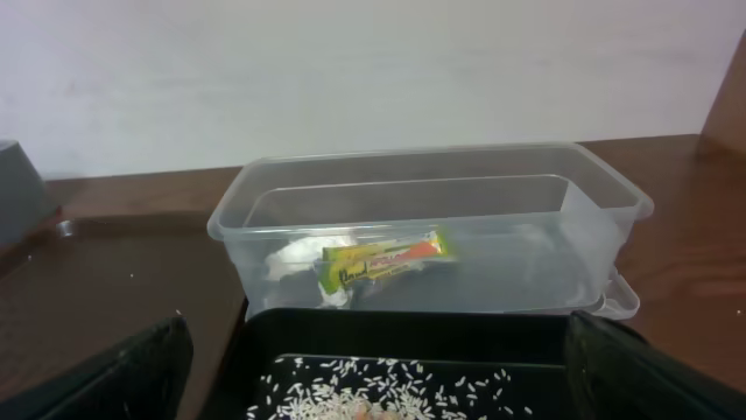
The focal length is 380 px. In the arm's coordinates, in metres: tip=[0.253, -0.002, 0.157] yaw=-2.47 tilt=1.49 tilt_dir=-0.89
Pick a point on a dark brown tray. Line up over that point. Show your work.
Dark brown tray: at (101, 275)
Spot straight below the gripper: below the picture
Error right in the picture ~ -0.292 m
Error up in the picture ~ 0.237 m
Picture right, in the arm's axes = (cos(yaw), sin(yaw)) = (cos(-2.47), sin(-2.47)) = (-0.783, -0.622)
Picture up, in the arm's axes = (-sin(yaw), cos(yaw)) = (0.622, -0.783)
Move = error right * picture right + error up * picture up = -0.292 * (-0.783, -0.622) + 0.237 * (0.622, -0.783) = (0.376, -0.004) m
Target = tip + move = (0.253, -0.002) + (0.376, -0.004) = (0.629, -0.006) m
Distance to move = sqrt(0.376**2 + (-0.004)**2) = 0.376 m
Lined up before the move (within 0.02 m)? 0.376 >= 0.02, so no
